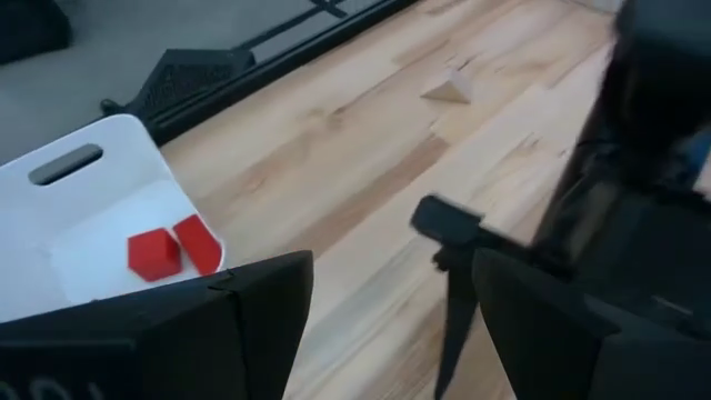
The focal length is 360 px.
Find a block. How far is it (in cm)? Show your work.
Pixel: (153, 249)
Edges: (146, 233), (161, 278)
Apparent size = √((161 − 146)² + (278 − 233)²) = 47 px
Physical size ≈ 4.0 cm
Distance = focal length × physical size ÷ apparent size = 360 × 4.0 ÷ 47 = 30.6 cm
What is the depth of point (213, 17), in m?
2.090
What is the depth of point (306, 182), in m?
0.361
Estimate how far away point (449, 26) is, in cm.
50.1
